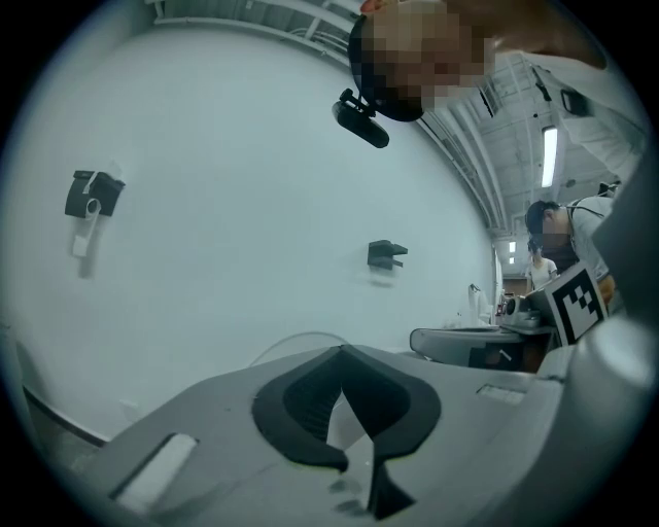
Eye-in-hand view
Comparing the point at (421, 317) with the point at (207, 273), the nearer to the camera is the point at (207, 273).
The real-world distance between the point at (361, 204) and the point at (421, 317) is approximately 75.5 cm.
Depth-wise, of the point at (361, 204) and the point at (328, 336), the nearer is the point at (328, 336).
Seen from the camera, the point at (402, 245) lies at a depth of 78.1 cm.
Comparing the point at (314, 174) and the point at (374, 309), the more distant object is the point at (374, 309).
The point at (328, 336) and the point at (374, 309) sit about 45.2 cm from each other.
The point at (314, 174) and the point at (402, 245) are 55.5 cm apart.
